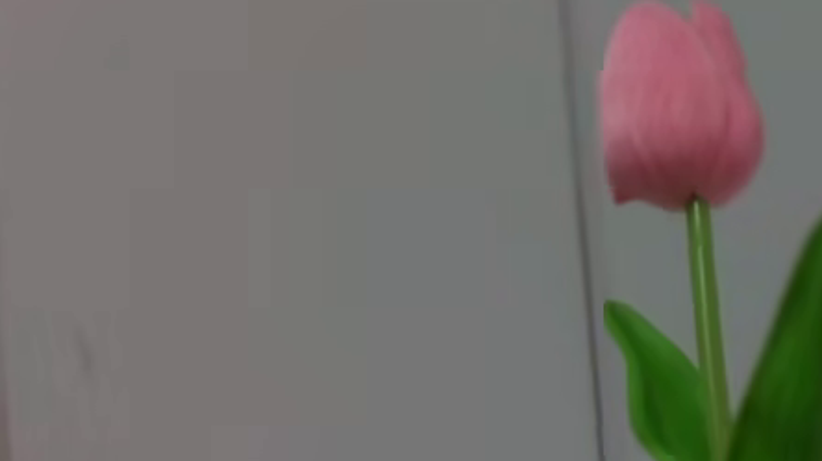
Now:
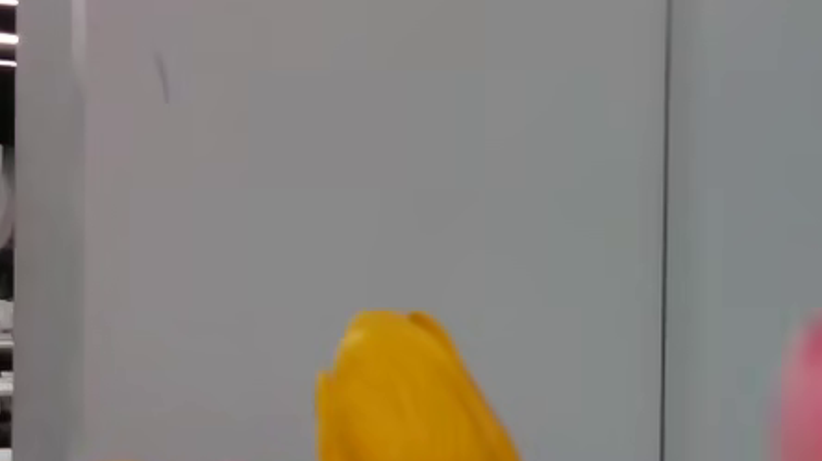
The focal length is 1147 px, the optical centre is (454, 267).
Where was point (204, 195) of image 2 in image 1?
[132, 459]
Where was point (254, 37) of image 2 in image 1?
[172, 299]
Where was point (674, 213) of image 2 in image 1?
[605, 412]
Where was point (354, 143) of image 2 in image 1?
[279, 387]
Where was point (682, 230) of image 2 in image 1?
[613, 429]
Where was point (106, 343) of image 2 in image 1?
out of view
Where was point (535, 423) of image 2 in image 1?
out of view
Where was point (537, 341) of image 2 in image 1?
out of view
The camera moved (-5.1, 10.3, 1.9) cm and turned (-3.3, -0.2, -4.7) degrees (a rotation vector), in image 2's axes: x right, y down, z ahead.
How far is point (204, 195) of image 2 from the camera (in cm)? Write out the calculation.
Match in image 1: (132, 459)
Lens distortion: small
Corrected for the turn = (132, 459) rotated by (3.3, 0.2, 4.7) degrees = (127, 365)
Shift in y = 365 - 195 = 170 px
Pixels from centre = 365 - 267 = 98 px
Depth = (focal length * move down - pixels from centre * move ahead) / shift = (1147 * 10.3 - 98 * 1.9) / 170 = (11814.1 - 186.2) / 170 = 11627.9 / 170 = 68.4 cm
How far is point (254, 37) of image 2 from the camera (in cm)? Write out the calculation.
Match in image 1: (172, 299)
Lens distortion: small
Corrected for the turn = (172, 299) rotated by (3.3, 0.2, 4.7) degrees = (177, 210)
Shift in y = 210 - 37 = 173 px
Pixels from centre = 210 - 267 = -57 px
Depth = (focal length * move down - pixels from centre * move ahead) / shift = (1147 * 10.3 - (-57) * 1.9) / 173 = (11814.1 - (-108.3)) / 173 = 11922.4 / 173 = 68.9 cm
